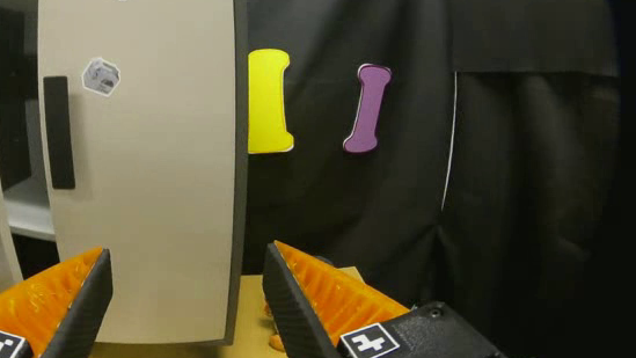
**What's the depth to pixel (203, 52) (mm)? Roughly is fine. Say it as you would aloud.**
Three hundred sixty-eight millimetres

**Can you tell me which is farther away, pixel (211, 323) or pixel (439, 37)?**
Pixel (439, 37)

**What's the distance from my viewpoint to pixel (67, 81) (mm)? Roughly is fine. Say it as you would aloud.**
Three hundred four millimetres

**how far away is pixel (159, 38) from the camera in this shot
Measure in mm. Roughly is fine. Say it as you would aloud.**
Three hundred forty-one millimetres

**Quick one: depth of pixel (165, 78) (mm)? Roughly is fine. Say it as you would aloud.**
Three hundred fifty-nine millimetres

